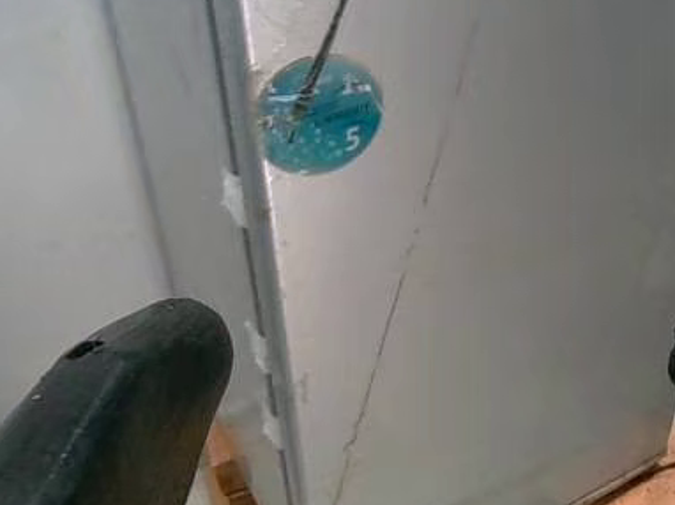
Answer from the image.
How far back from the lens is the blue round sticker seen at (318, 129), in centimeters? 41.4
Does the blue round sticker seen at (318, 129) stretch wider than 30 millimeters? Yes
